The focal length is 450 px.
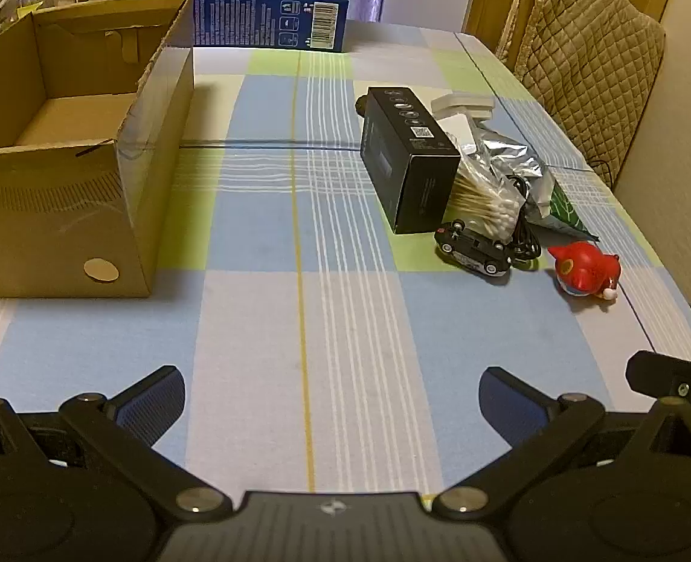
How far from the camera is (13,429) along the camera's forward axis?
68 mm

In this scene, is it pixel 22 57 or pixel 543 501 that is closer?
pixel 543 501

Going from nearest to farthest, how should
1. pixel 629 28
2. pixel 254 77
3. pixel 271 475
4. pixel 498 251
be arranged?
pixel 271 475 < pixel 498 251 < pixel 254 77 < pixel 629 28

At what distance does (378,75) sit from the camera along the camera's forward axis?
0.595m

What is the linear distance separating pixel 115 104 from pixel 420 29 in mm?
594

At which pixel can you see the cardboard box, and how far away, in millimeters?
[24,216], 222 millimeters

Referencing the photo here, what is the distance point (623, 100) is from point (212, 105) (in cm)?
91.4

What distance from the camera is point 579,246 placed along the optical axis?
1.121ft

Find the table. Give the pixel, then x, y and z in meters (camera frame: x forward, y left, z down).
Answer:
(284, 336), at (0.297, 0.041, 0.037)

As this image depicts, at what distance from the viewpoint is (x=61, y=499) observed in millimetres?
53

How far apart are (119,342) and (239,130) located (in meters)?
0.278

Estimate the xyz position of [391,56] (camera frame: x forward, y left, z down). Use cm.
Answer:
(65.1, -7.5, -35.5)

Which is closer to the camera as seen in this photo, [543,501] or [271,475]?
[543,501]

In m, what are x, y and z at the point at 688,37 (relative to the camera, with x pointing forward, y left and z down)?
(0.684, -0.787, -0.537)

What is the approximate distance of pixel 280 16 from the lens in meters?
0.578

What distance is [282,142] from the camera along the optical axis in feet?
1.487

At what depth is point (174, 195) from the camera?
14.90 inches

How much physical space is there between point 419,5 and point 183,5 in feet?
2.966

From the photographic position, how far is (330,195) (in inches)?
15.93
